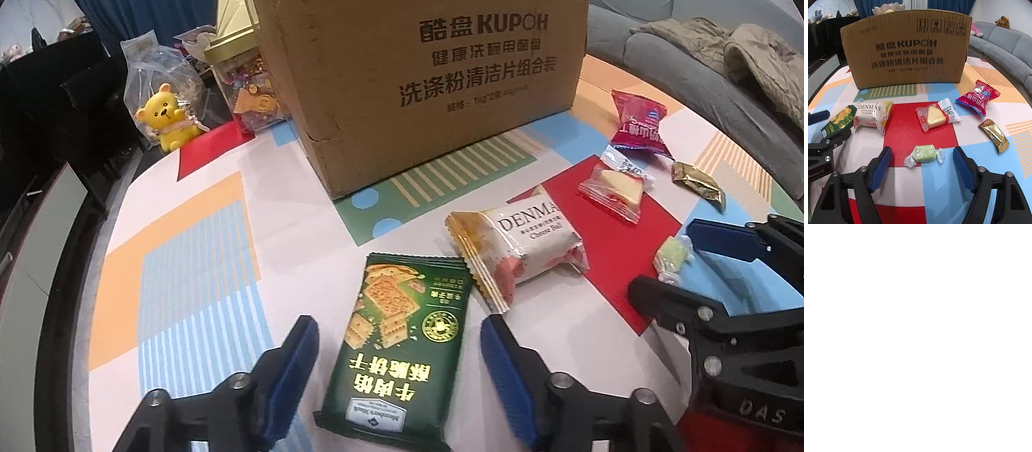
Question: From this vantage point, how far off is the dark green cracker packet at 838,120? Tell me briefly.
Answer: 14.3 centimetres.

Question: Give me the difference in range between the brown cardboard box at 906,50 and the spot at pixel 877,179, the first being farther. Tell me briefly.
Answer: My estimate is 9.0 centimetres.

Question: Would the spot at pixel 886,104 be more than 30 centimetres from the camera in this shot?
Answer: no

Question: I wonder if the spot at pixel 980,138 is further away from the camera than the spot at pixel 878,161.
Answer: yes

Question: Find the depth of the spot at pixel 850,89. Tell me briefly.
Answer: 22.5 centimetres, roughly.

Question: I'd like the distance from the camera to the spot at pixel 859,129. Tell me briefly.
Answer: It's roughly 14.5 centimetres from the lens.

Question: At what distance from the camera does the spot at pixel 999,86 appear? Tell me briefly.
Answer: Its depth is about 22.9 centimetres.

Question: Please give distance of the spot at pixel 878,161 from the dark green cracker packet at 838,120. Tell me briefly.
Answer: I'd say 12.3 centimetres.

